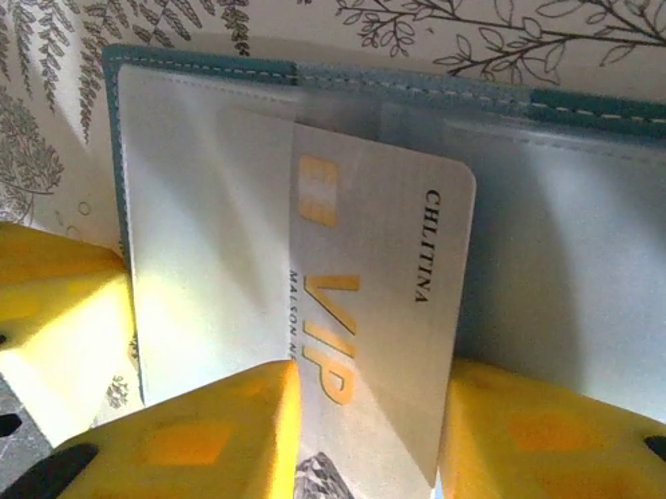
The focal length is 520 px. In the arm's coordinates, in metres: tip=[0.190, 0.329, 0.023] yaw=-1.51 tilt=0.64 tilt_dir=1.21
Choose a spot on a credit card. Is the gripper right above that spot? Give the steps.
Credit card: pixel (385, 266)
Where the gripper would land: (368, 385)
Gap right in the picture: about 0.007 m
Gap up in the picture: about 0.025 m
Picture right, in the arm's axes = (cos(yaw), sin(yaw)) = (cos(-1.51), sin(-1.51)) = (0.061, -0.998)
Picture up, in the arm's axes = (-sin(yaw), cos(yaw)) = (0.998, 0.061)
Move = gap right * picture right + gap up * picture up = 0.007 * (0.061, -0.998) + 0.025 * (0.998, 0.061) = (0.025, -0.005) m
Goal = tip + move = (0.190, 0.329) + (0.025, -0.005) = (0.215, 0.324) m
Distance to move = sqrt(0.025^2 + (-0.005)^2) = 0.025 m
Lined up (within 0.02 m)? 0.025 >= 0.02, so no
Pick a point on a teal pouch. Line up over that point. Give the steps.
Teal pouch: pixel (626, 110)
Where the gripper would land: (368, 385)
Gap right in the picture: about 0.037 m
Gap up in the picture: about 0.049 m
Picture right, in the arm's axes = (cos(yaw), sin(yaw)) = (cos(-1.51), sin(-1.51)) = (0.061, -0.998)
Picture up, in the arm's axes = (-sin(yaw), cos(yaw)) = (0.998, 0.061)
Move = gap right * picture right + gap up * picture up = 0.037 * (0.061, -0.998) + 0.049 * (0.998, 0.061) = (0.051, -0.034) m
Goal = tip + move = (0.190, 0.329) + (0.051, -0.034) = (0.241, 0.295) m
Distance to move = sqrt(0.051^2 + (-0.034)^2) = 0.061 m
Already lined up (within 0.02 m)? 0.061 >= 0.02, so no
